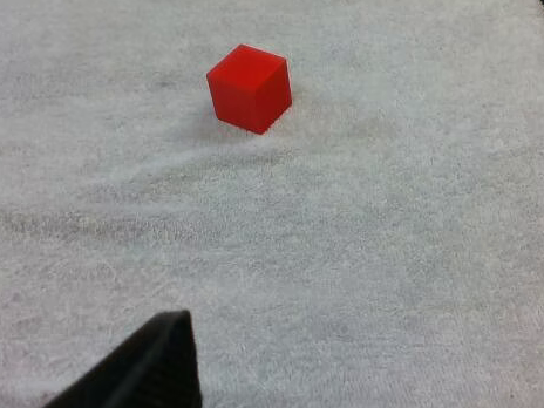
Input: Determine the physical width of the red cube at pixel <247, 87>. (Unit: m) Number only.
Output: 0.061
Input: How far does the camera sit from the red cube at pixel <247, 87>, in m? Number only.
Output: 0.465
